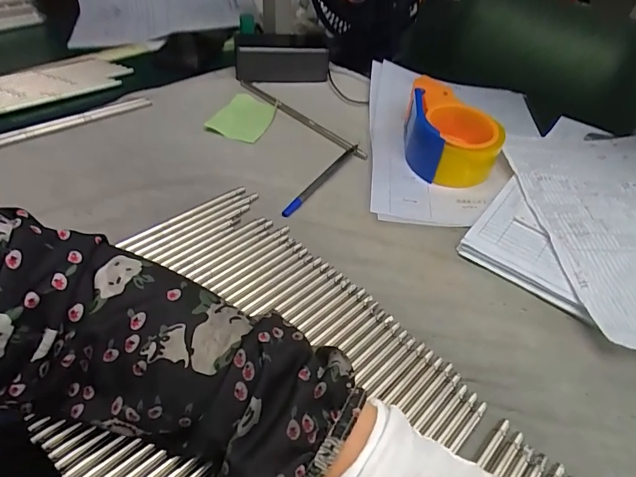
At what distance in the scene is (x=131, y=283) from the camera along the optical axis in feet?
0.745

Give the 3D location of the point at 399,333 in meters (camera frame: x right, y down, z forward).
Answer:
(0.062, 0.072, 0.330)

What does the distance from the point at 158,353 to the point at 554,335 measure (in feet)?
0.979

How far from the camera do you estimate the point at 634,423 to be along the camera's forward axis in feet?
0.982

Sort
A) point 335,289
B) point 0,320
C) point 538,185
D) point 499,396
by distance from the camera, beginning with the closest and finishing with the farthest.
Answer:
1. point 0,320
2. point 499,396
3. point 335,289
4. point 538,185

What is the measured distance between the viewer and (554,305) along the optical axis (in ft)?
1.198

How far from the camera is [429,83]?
0.531 metres

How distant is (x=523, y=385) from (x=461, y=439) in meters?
0.067

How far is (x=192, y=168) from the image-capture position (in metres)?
0.470

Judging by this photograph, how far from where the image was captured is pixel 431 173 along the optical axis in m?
0.475

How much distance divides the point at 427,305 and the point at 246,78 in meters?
0.468

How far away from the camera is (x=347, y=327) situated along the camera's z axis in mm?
331

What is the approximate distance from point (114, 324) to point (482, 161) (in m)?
0.404

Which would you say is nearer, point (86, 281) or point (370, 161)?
point (86, 281)

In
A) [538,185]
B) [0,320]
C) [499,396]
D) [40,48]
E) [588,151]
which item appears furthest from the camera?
[40,48]

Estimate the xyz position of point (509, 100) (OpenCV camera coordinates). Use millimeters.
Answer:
(279, -201, 630)

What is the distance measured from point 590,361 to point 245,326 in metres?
0.270

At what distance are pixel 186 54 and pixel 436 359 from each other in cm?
63.1

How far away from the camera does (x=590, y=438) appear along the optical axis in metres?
0.285

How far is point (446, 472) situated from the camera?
0.230m

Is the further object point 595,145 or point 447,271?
point 595,145

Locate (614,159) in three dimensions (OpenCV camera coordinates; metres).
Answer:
(0.358, -0.096, 0.524)

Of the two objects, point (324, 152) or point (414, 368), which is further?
point (324, 152)
